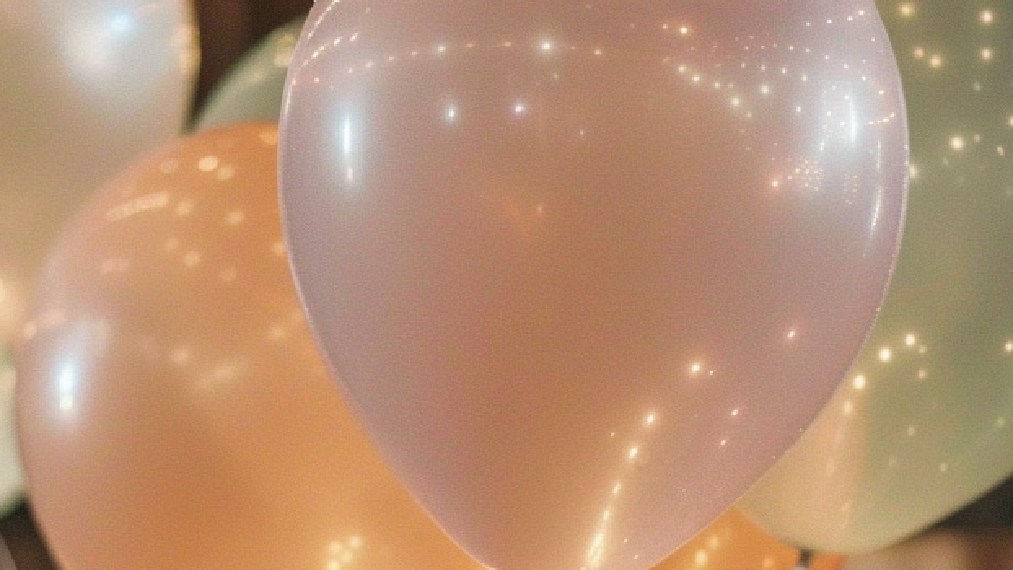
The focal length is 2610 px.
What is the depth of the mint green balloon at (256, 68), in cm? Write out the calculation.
Edge pixels: (301, 16), (200, 129)
Physical size ≈ 13.6 cm
Size in the image = sqrt((301 - 200)^2 + (129 - 16)^2) = 152 px
Distance from the camera = focal length * physical size / size in the image = 2610 * 13.6 / 152 = 233.5 cm
